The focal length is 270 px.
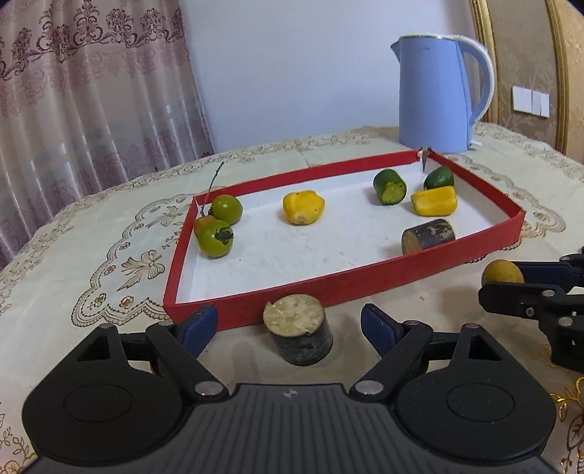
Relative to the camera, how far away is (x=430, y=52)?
0.345 meters

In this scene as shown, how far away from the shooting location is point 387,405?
0.177 ft

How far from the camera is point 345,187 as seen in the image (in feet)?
1.107

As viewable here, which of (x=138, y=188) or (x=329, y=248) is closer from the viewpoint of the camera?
(x=329, y=248)

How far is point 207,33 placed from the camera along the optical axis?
37.94 inches

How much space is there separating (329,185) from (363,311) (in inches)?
8.92

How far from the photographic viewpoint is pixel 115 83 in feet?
2.421

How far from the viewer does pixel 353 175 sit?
336mm

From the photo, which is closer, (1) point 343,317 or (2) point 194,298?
(1) point 343,317

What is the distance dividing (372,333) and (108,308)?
0.237 meters

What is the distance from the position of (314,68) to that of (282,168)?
33.06 inches

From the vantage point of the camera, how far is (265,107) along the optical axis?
1.149 metres

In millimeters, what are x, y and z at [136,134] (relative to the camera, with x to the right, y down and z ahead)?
(-609, -431, 901)

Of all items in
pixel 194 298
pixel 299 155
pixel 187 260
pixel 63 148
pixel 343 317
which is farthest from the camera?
pixel 63 148

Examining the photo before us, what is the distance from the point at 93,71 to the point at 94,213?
643 mm

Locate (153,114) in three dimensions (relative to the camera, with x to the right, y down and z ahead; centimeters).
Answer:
(-60.2, -56.5, 99.8)

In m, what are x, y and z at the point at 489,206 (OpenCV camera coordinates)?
(0.214, -0.039, 0.235)

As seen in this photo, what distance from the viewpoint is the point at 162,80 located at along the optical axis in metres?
0.984

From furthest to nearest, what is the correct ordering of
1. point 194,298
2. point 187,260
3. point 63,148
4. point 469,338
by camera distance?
point 63,148
point 187,260
point 194,298
point 469,338

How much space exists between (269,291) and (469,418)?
133mm

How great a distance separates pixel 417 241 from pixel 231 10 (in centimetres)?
131.5

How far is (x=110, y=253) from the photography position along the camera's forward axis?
1.014 ft
